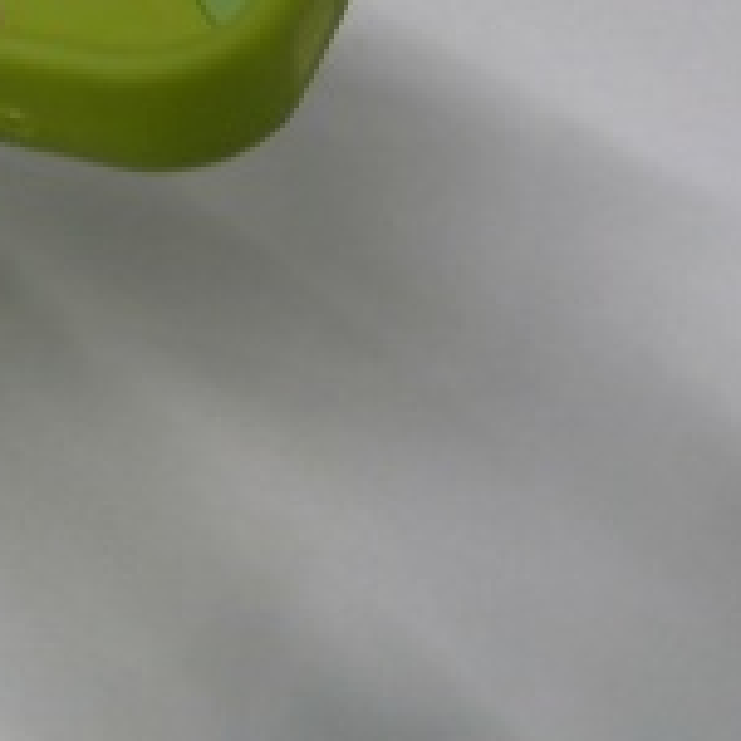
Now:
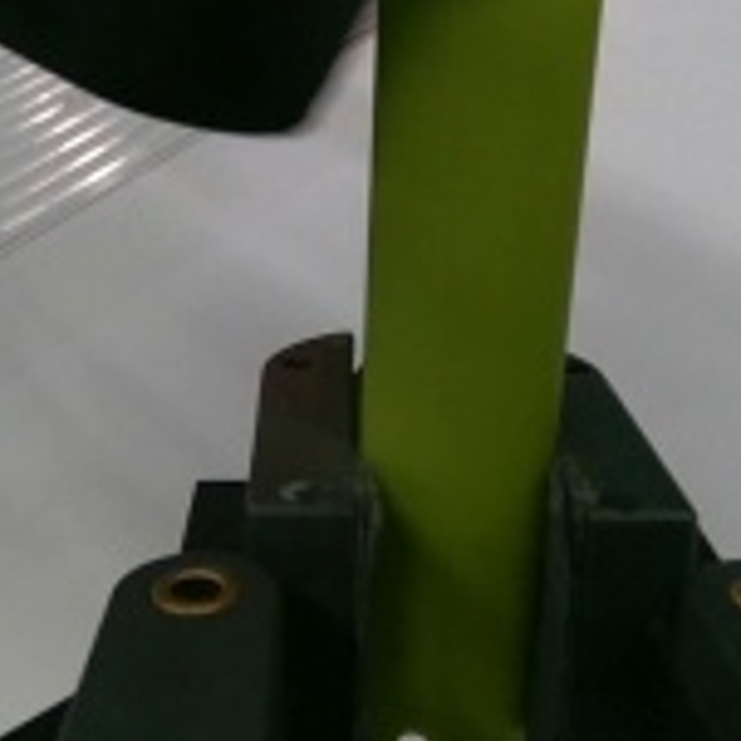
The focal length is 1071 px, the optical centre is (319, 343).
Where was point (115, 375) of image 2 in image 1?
out of view
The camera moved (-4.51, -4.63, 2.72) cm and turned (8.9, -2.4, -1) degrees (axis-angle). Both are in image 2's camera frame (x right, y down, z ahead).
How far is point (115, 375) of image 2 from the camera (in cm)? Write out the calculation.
In image 1: out of view, so can't triangulate
Depth by eye ≈ 25.4 cm
